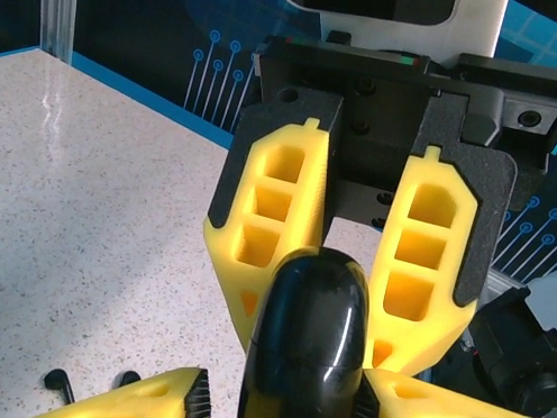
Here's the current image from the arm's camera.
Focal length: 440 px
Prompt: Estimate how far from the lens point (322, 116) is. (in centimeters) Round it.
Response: Maybe 12 centimeters.

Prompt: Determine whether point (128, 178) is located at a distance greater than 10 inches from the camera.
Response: yes

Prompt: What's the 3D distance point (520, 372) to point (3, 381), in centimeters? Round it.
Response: approx 40 centimeters

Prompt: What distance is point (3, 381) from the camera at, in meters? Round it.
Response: Around 0.31 meters.

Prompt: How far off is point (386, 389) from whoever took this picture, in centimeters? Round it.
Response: Its depth is about 7 centimeters.

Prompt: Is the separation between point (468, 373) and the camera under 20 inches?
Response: yes

